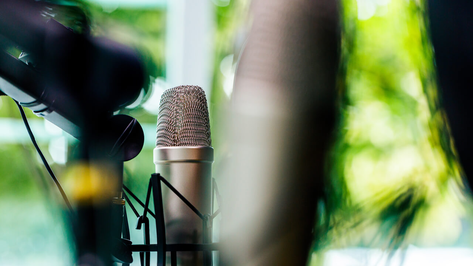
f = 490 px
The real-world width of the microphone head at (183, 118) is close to 47mm.
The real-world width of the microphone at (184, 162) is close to 51mm.
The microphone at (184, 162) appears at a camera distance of 420mm.
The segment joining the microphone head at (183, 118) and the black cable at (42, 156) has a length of 127mm.
